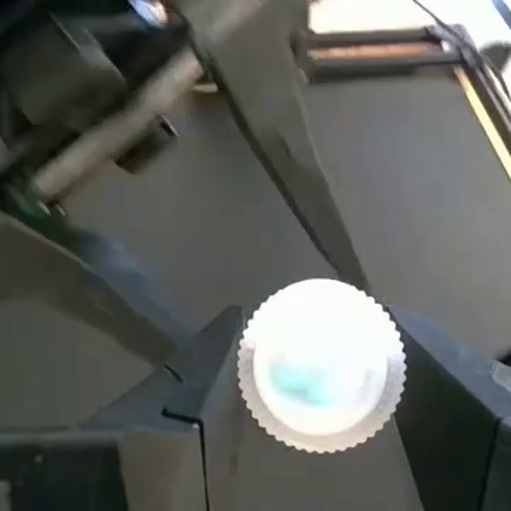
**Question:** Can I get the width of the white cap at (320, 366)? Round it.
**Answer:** 0.03 metres

